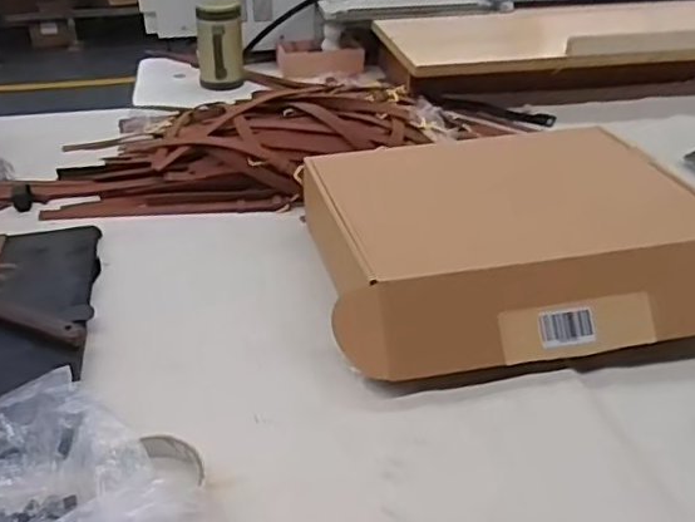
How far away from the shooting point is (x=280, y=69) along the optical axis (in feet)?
4.592

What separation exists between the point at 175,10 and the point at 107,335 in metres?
1.036

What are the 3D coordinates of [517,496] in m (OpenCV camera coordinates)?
(0.119, 0.166, 0.521)

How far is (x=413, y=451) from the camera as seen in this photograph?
1.811ft

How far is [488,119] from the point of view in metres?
1.177

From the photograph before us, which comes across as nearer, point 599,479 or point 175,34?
point 599,479

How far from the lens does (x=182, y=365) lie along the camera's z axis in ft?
2.067

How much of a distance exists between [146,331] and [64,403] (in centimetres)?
17.2

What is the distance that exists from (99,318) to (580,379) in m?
0.440

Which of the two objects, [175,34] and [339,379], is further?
[175,34]

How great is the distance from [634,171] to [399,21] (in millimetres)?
723

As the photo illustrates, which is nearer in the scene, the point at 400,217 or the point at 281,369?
the point at 281,369

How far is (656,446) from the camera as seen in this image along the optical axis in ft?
1.904

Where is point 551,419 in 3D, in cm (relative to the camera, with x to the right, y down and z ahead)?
(16.0, 12.6, 59.0)

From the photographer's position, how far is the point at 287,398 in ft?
1.961

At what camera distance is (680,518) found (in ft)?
1.683

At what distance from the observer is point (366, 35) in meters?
1.448

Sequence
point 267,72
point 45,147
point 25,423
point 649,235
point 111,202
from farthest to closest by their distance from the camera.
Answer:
point 267,72, point 45,147, point 111,202, point 649,235, point 25,423

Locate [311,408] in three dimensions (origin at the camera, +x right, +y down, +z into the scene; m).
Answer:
(-0.030, 0.121, 0.588)

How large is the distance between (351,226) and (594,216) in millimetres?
247

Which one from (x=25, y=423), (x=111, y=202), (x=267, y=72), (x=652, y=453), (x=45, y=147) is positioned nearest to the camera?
(x=25, y=423)

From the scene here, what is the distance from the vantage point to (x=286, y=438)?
562 mm

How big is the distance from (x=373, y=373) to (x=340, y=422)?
5.6 centimetres
